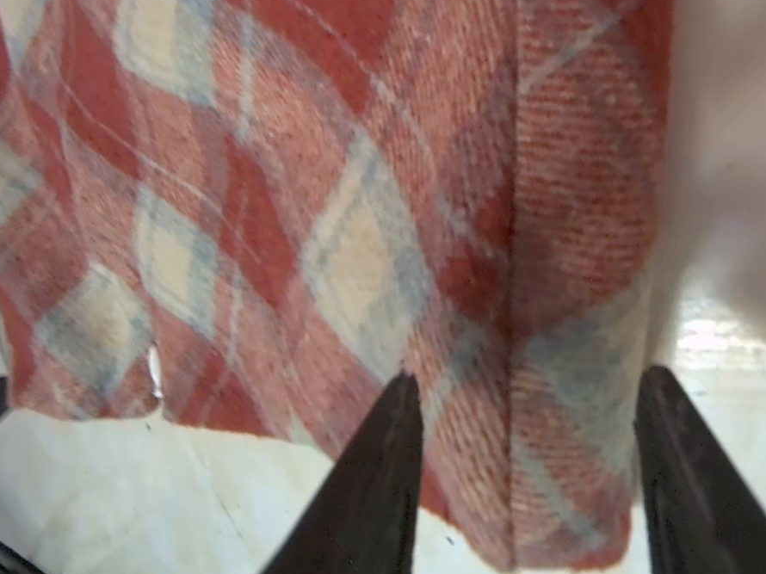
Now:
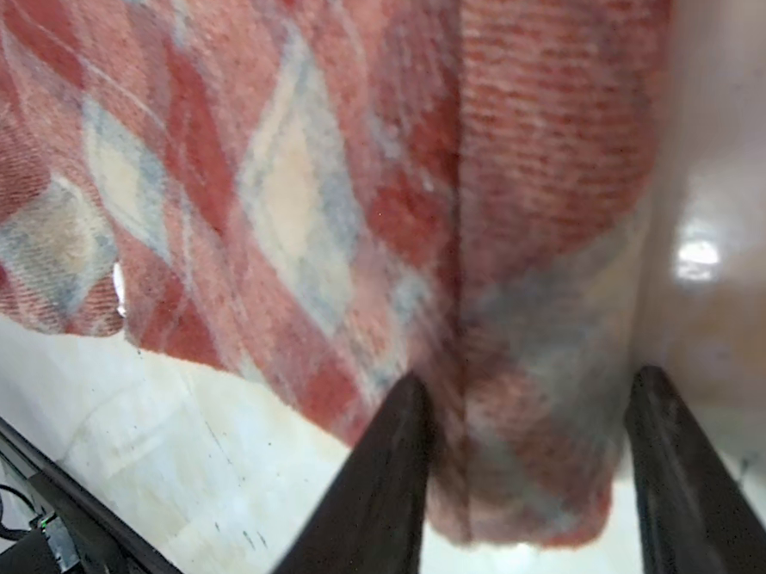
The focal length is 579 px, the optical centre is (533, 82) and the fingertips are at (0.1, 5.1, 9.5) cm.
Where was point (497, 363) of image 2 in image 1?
[539, 399]
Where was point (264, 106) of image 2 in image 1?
[329, 194]
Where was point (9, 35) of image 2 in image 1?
[70, 132]
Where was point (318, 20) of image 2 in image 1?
[386, 125]
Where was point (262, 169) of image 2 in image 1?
[326, 248]
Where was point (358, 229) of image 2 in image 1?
[429, 292]
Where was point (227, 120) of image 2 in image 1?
[289, 206]
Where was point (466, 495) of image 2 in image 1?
[510, 522]
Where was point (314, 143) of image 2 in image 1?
[386, 224]
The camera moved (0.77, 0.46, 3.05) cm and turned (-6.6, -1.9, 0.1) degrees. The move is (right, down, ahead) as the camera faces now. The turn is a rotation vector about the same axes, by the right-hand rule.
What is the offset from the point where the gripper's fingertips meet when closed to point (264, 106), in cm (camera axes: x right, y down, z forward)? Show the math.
In image 1: (329, 194)
Lens distortion: small
Corrected for the turn = (329, 194) rotated by (6.6, 1.9, -0.1) degrees = (353, 126)
Shift in x = 353 − 264 = 89 px
Pixels from centre = 353 − 533 = -180 px
Depth = (focal length × move right − pixels from centre × move ahead) ÷ shift = (579 × 0.77 − (-180) × 3.05) ÷ 89 = (445.83 − (-549)) ÷ 89 = 994.83 ÷ 89 = 11.2 cm
Right of the camera = (x − centre x) × depth ÷ focal length = (264 − 533) × 11.2 ÷ 579 = -5.2 cm
Down from the camera = (y − centre y) × depth ÷ focal length = (106 − 82) × 11.2 ÷ 579 = 0.5 cm
From the fingertips = (right, down, depth) − fingertips = (-5.2, 0.5, 11.2) − (0.1, 5.1, 9.5) = (-5.3, -4.6, 1.7) cm
Would closing now pinch that exact spot? no
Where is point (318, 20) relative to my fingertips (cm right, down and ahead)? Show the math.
In image 1: (386, 125)
Lens distortion: small
Corrected for the turn = (386, 125) rotated by (6.6, 1.9, -0.1) degrees = (407, 58)
Shift in x = 407 − 318 = 89 px
Pixels from centre = 407 − 533 = -126 px
Depth = (focal length × move right − pixels from centre × move ahead) ÷ shift = (579 × 0.77 − (-126) × 3.05) ÷ 89 = (445.83 − (-384.3)) ÷ 89 = 830.13 ÷ 89 = 9.3 cm
Right of the camera = (x − centre x) × depth ÷ focal length = (318 − 533) × 9.3 ÷ 579 = -3.5 cm
Down from the camera = (y − centre y) × depth ÷ focal length = (20 − 82) × 9.3 ÷ 579 = -1.0 cm
From the fingertips = (right, down, depth) − fingertips = (-3.5, -1.0, 9.3) − (0.1, 5.1, 9.5) = (-3.6, -6.1, -0.2) cm
Would closing now pinch that exact spot? no
